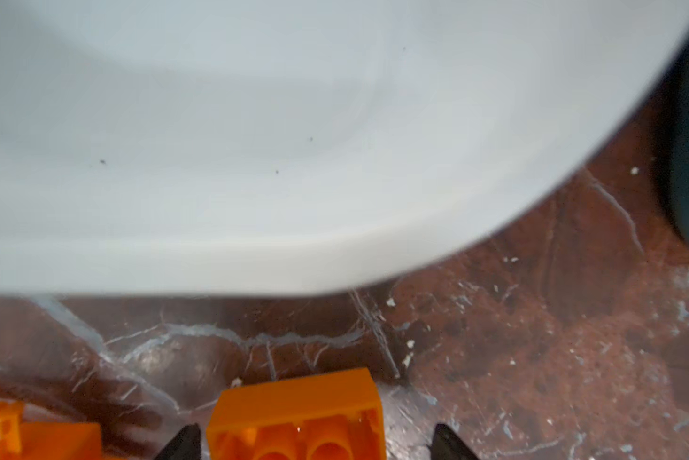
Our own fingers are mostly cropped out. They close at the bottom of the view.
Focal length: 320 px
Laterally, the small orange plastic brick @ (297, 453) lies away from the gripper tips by 0.4 centimeters left.
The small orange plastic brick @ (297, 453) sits 9.1 centimeters from the camera.
